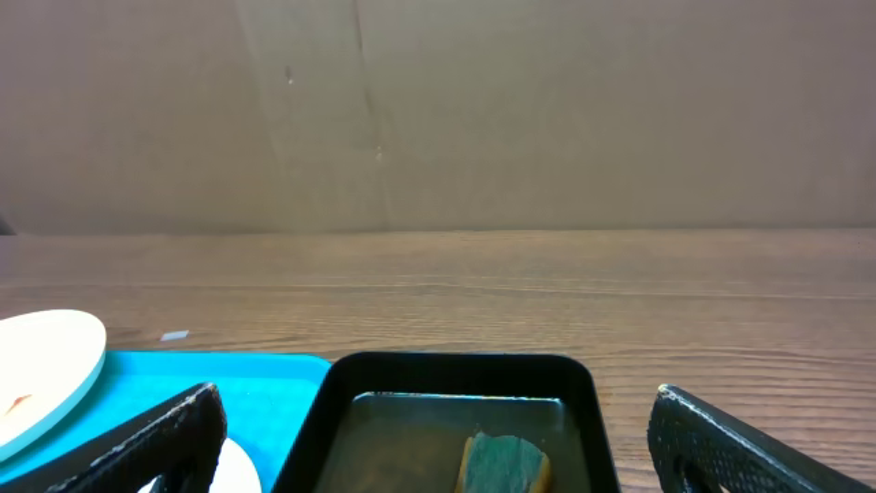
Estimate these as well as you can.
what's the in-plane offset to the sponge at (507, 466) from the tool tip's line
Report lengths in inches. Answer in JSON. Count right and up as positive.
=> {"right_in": 2, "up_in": -6}
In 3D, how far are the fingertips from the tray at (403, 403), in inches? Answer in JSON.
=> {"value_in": 10}
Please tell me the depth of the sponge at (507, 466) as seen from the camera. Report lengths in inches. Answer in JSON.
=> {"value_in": 10}
